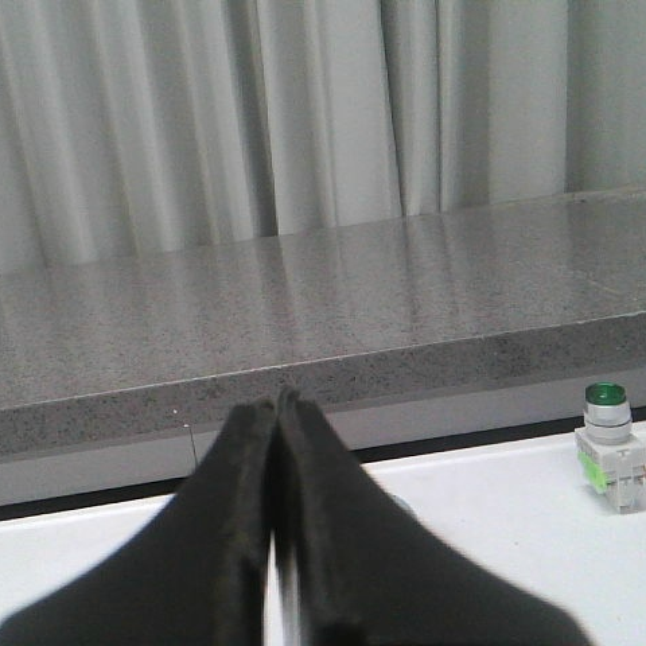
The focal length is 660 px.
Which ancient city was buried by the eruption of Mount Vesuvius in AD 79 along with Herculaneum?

The ancient city of Pompeii was buried by that eruption.

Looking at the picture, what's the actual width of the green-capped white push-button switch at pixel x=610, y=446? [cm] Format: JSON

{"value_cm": 4.1}

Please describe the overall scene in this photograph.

A white surface lies in the foreground, with a small white, green-topped object standing on it at the right. Behind it is a grey speckled ledge, backed by pale, pleated curtains. A blurry dark shape, probably part of the gripper, extends up from the bottom edge of the image.

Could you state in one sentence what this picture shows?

The picture shows a white surface holding a small white object with a green top, in front of a speckled grey ledge and light-coloured curtains, with a blurred dark gripper in the foreground.

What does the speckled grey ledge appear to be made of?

Granite or a similar stone

